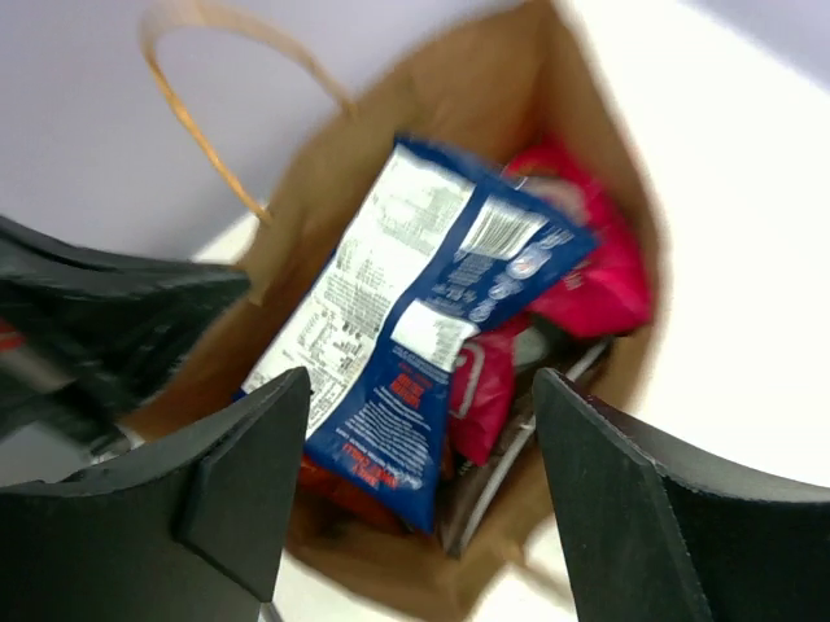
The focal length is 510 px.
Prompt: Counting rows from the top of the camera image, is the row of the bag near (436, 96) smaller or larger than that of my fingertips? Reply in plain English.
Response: The row number is smaller for the bag near (436, 96).

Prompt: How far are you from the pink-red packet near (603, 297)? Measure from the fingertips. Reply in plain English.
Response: Straight-line range from the fingertips to the pink-red packet near (603, 297): 5.8 inches.

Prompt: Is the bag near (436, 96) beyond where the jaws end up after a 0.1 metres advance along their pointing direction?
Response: Yep.

